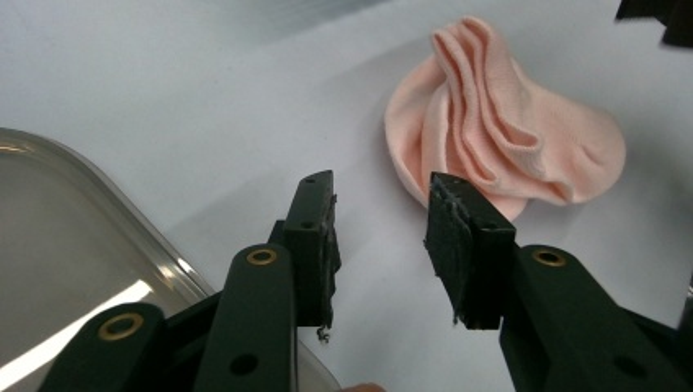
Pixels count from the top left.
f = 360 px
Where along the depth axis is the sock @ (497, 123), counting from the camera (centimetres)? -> Its depth is about 14 cm.
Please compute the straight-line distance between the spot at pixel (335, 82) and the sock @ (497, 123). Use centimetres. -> My estimate is 8 cm.
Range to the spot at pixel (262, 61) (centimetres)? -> Somewhere near 16 cm.
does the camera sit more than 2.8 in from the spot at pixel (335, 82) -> Yes
